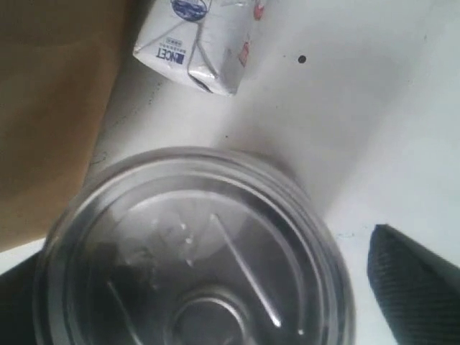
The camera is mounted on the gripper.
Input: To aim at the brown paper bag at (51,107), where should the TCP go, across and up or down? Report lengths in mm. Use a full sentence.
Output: The horizontal and vertical correction to target the brown paper bag at (51,107) is 72 millimeters to the left and 40 millimeters up.
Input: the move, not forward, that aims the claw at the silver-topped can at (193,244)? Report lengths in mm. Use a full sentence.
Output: Centering the claw on the silver-topped can at (193,244) means moving it 10 millimeters to the left and 22 millimeters up.
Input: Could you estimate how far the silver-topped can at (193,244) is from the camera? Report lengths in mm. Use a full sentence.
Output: Looking through the camera, the silver-topped can at (193,244) is about 85 millimeters away.
